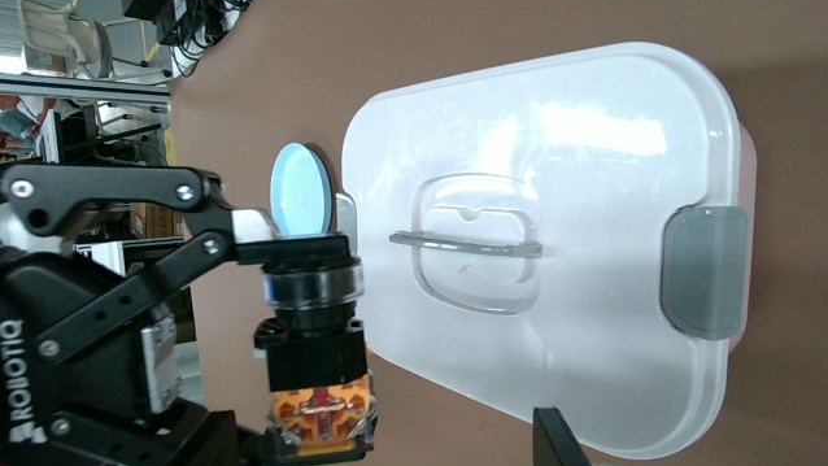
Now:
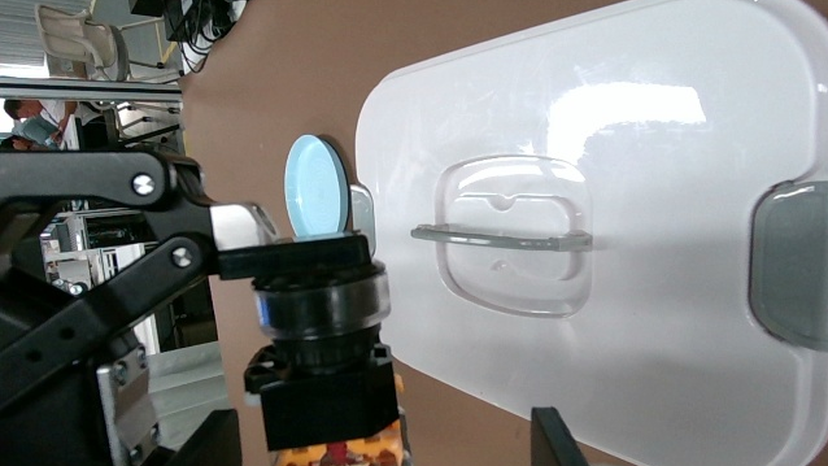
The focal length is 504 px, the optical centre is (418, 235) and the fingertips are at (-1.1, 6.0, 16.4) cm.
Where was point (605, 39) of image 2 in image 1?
[555, 82]
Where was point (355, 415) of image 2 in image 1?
[335, 367]
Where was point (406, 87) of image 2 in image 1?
[390, 109]
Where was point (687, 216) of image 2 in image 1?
[615, 230]
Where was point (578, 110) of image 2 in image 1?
[533, 139]
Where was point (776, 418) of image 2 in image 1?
[677, 396]
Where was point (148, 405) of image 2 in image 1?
[173, 362]
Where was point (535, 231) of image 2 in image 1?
[496, 240]
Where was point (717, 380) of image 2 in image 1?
[635, 366]
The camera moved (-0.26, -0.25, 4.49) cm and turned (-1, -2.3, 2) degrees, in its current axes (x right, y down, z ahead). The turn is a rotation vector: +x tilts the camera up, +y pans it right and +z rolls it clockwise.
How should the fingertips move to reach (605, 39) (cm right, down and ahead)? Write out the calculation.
Match in image 1: (555, 82)
Lens distortion: small
Without the rotation = (555, 82) rotated by (1, 2.3, -2) degrees = (572, 65)
Disparity in x = 572 - 605 = -33 px
Pixels from centre = 572 - 418 = 154 px
Depth = (focal length * move right - pixels from centre * move ahead) / disparity = (504 * (-0.26) - 154 * 4.49) / (-33) = (-131.04 - 691.46) / (-33) = -822.5 / (-33) = 24.9 cm
Right of the camera = (x - centre x) * depth / focal length = (605 - 418) * 24.9 / 504 = 9.2 cm
Down from the camera = (y - centre y) * depth / focal length = (39 - 235) * 24.9 / 504 = -9.7 cm
From the fingertips = (right, down, depth) - fingertips = (9.2, -9.7, 24.9) - (-1.1, 6.0, 16.4) = (10.3, -15.7, 8.5) cm
Between the fingers? no
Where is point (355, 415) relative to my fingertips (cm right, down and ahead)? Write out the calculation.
Match in image 1: (335, 367)
Lens distortion: small
Without the rotation = (335, 367) rotated by (1, 2.3, -2) degrees = (360, 359)
Disparity in y = 359 - 415 = -56 px
Pixels from centre = 359 - 235 = 124 px
Depth = (focal length * move down - pixels from centre * move ahead) / disparity = (504 * (-0.25) - 124 * 4.49) / (-56) = (-126 - 556.76) / (-56) = -682.76 / (-56) = 12.2 cm
Right of the camera = (x - centre x) * depth / focal length = (355 - 418) * 12.2 / 504 = -1.5 cm
Down from the camera = (y - centre y) * depth / focal length = (415 - 235) * 12.2 / 504 = 4.4 cm
From the fingertips = (right, down, depth) - fingertips = (-1.5, 4.4, 12.2) - (-1.1, 6.0, 16.4) = (-0.4, -1.6, -4.2) cm
Between the fingers? no
